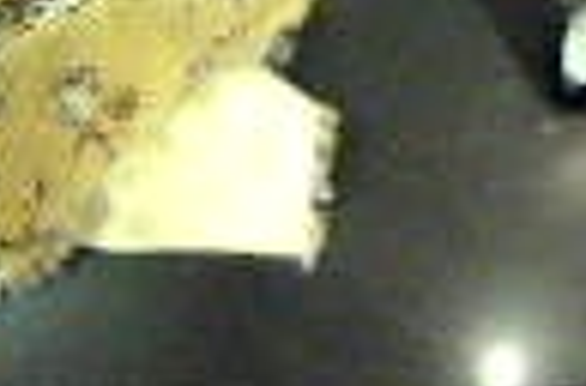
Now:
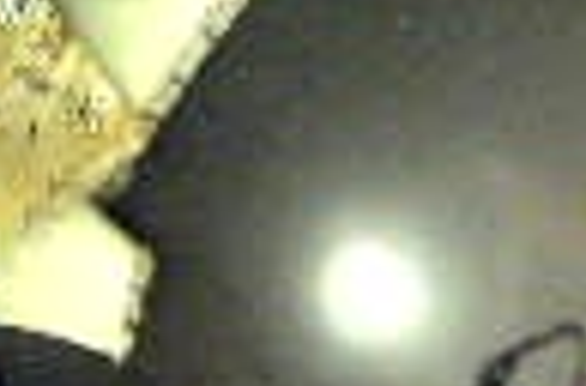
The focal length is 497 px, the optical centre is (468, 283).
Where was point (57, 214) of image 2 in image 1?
[225, 64]
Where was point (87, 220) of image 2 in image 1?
[263, 77]
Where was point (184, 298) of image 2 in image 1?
[375, 176]
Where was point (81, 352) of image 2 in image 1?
[250, 270]
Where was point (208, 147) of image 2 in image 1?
[377, 21]
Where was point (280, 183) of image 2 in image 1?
[454, 46]
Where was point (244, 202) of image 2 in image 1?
[423, 66]
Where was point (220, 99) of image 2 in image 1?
out of view
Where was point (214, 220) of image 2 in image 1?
[396, 86]
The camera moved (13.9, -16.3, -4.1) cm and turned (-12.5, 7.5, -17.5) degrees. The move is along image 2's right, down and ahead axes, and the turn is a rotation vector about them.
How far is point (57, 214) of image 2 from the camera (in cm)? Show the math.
Same point in image 1: (225, 64)
Lens distortion: too large to triangulate
Depth ≈ 23.2 cm
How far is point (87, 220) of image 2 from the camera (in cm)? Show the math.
Same point in image 1: (263, 77)
Lens distortion: too large to triangulate
Depth ≈ 24.5 cm
